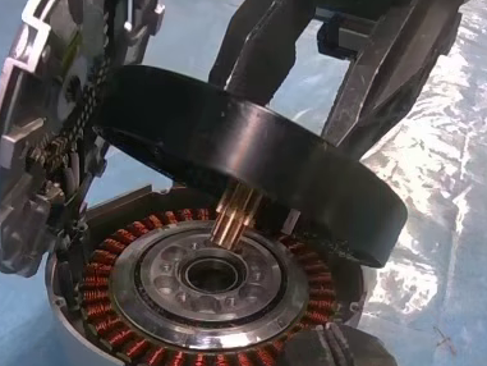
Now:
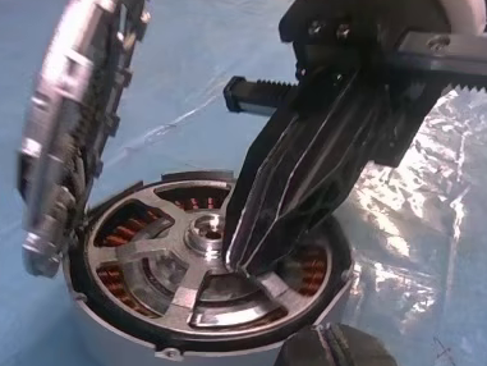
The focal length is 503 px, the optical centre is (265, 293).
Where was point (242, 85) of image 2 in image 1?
moved
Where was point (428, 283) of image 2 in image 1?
[430, 274]
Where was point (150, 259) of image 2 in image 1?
moved
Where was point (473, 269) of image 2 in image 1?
[475, 262]
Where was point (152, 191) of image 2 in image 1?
moved
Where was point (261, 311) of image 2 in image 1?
moved
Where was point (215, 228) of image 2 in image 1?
moved
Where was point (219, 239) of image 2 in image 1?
moved
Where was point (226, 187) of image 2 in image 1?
moved
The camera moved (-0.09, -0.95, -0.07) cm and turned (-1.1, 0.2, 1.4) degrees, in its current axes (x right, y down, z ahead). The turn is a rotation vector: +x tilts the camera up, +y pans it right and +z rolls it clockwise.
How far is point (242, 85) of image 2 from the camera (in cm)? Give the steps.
Same point in image 1: it moved, so can't triangulate
Estimated depth ≈ 19.2 cm
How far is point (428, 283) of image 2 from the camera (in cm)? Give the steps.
Same point in image 1: (430, 274)
Lens distortion: small
With the camera's turn undone = (430, 274) rotated by (1.1, -0.2, -1.4) degrees = (428, 260)
Disparity in y = 260 - 283 = -23 px
Pixels from centre = 260 - 293 = -33 px
Depth = (focal length * move down - pixels from centre * move ahead) / disparity = (503 * (-0.95) - (-33) * (-0.07)) / (-23) = (-477.85 - 2.31) / (-23) = -480.16 / (-23) = 20.9 cm
